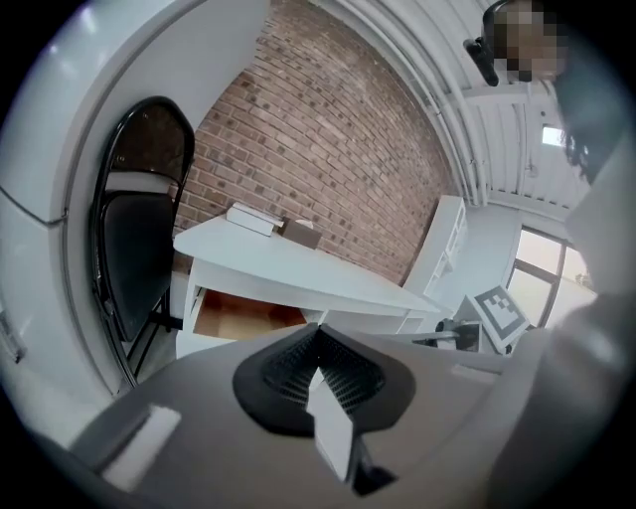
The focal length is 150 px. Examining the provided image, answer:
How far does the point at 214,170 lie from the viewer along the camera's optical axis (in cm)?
57.7

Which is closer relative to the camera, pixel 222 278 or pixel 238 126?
pixel 222 278

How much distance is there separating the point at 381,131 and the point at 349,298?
122.3cm

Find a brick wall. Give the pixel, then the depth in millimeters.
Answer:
(327, 149), 791 millimeters

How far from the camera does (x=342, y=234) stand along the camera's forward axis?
3.397ft

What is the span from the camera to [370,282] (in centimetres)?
63.2

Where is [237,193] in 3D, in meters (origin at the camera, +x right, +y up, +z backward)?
(-0.403, 0.297, -0.663)

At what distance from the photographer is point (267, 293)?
29.8cm

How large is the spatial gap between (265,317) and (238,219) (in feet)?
1.153

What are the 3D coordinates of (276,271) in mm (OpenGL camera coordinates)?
(-73, -33, -257)

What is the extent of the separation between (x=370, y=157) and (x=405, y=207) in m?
0.630

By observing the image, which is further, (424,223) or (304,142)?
(424,223)

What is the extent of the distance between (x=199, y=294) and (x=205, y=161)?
2.101 ft

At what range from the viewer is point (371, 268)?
4.315ft

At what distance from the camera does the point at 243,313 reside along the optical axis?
0.445m

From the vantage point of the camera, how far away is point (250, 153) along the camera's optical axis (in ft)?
2.061

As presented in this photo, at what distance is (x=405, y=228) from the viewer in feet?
4.550

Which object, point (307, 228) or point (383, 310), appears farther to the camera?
point (307, 228)
